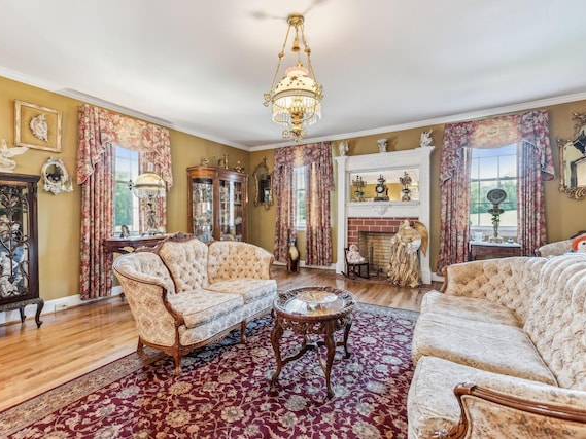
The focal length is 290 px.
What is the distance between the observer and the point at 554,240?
4.29 meters

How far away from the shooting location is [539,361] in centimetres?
157

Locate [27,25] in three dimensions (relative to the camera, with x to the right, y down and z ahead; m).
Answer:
(-2.26, -1.66, 2.38)

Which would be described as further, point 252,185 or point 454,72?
point 252,185

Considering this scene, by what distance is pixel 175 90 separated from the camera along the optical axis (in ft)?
12.1

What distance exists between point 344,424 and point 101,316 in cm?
316

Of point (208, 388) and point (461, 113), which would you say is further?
point (461, 113)

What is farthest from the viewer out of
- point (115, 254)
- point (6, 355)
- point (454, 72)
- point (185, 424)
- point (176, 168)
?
point (176, 168)

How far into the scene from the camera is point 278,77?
3.41 metres

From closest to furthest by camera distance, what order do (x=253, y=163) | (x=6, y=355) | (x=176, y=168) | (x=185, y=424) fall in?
1. (x=185, y=424)
2. (x=6, y=355)
3. (x=176, y=168)
4. (x=253, y=163)

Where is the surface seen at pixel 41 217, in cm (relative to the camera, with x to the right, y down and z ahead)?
(-310, -3, 346)

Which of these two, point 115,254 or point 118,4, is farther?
point 115,254

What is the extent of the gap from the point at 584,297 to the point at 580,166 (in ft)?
12.9

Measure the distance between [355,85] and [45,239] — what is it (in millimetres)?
4353

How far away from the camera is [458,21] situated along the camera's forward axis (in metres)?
2.44

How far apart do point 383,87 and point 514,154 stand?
8.46ft

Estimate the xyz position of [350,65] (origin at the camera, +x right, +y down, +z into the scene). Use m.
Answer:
(0.63, -1.70, 3.18)

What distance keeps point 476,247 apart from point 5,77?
646 centimetres

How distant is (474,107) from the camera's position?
178 inches

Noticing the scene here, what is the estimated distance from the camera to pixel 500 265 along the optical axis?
8.62 ft

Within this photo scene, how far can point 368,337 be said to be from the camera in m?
2.85

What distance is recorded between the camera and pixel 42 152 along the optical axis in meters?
3.48

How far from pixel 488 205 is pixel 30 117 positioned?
6.62 m
